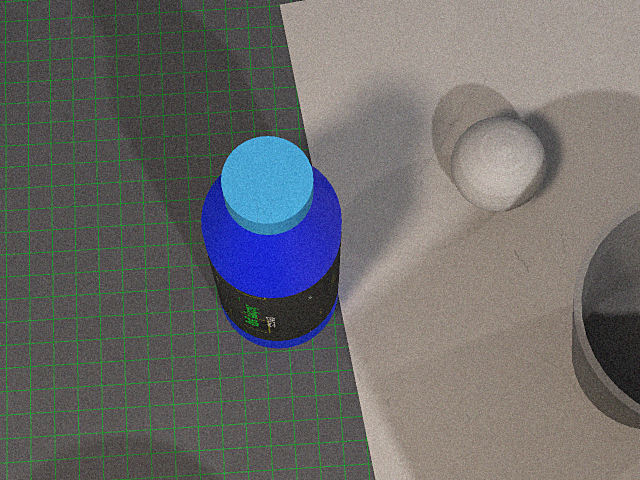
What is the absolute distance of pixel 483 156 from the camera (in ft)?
1.938

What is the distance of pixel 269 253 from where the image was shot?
1.618ft

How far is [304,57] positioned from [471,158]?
0.320ft

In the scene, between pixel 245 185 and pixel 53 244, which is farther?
pixel 53 244

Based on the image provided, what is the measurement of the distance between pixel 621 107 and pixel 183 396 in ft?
0.747

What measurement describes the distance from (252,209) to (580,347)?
14.0 centimetres

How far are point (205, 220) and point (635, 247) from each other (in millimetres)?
174

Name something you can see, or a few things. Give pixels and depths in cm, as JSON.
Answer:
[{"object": "ball", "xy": [498, 164], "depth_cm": 58.9}]

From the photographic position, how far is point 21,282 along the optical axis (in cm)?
61.5

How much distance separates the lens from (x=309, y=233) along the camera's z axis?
49.5cm

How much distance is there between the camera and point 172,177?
629 millimetres

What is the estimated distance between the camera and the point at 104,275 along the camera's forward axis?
61.6 cm

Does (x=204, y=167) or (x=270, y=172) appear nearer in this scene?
(x=270, y=172)

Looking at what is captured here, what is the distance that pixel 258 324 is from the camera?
0.568 metres

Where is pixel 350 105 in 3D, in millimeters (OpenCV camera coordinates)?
(13, -59, 637)

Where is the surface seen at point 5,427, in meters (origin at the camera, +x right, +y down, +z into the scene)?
(-0.129, 0.077, 0.598)

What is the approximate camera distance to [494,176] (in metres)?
0.590
